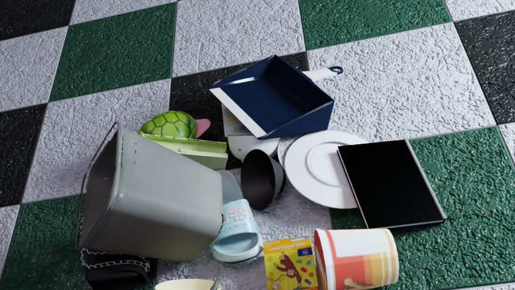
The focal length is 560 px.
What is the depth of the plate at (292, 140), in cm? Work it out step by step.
Endpoints: (277, 160), (343, 127)
Real span: about 15.2 cm
Apparent span = sqrt((343 - 277)^2 + (160 - 127)^2) = 74 px
Distance = focal length * real span / apparent span = 560 * 15.2 / 74 = 115.0 cm
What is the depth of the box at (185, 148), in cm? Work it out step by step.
Endpoints: (142, 136), (227, 145)
Real span: about 18.2 cm
Apparent span = sqrt((227 - 142)^2 + (145 - 136)^2) = 85 px
Distance = focal length * real span / apparent span = 560 * 18.2 / 85 = 119.9 cm
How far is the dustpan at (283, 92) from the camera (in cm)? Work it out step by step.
Endpoints: (209, 88), (332, 109)
Real span: about 27.3 cm
Apparent span = sqrt((332 - 209)^2 + (109 - 88)^2) = 125 px
Distance = focal length * real span / apparent span = 560 * 27.3 / 125 = 122.3 cm
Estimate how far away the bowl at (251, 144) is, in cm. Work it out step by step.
Endpoints: (228, 144), (278, 143)
Real span: about 10.7 cm
Apparent span = sqrt((278 - 228)^2 + (144 - 143)^2) = 50 px
Distance = focal length * real span / apparent span = 560 * 10.7 / 50 = 119.8 cm
